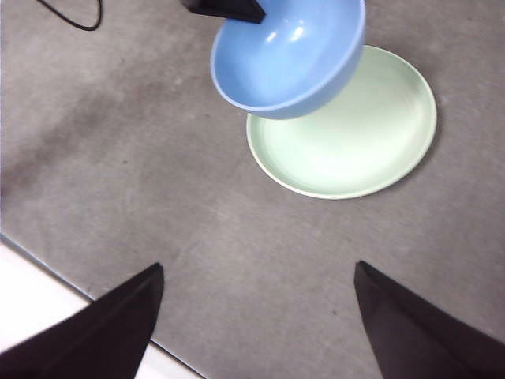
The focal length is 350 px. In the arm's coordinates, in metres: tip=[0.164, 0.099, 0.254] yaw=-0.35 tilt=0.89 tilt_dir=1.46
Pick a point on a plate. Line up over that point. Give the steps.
Plate: at (346, 150)
Spot straight below the gripper: (328, 338)
Offset right in the image: about 0.036 m
Offset up in the image: about 0.190 m
Image right, in the arm's axes = (cos(yaw), sin(yaw)) = (cos(-0.35), sin(-0.35)) = (0.939, -0.343)
Image up, in the arm's axes = (-sin(yaw), cos(yaw)) = (0.343, 0.939)
Move = offset right * image right + offset up * image up = 0.036 * (0.939, -0.343) + 0.190 * (0.343, 0.939) = (0.099, 0.166) m
Goal = tip + move = (0.164, 0.099) + (0.099, 0.166) = (0.263, 0.265) m
Length of the move = sqrt(0.099^2 + 0.166^2) = 0.193 m
Lined up before the move (within 0.02 m)? 0.193 >= 0.02, so no
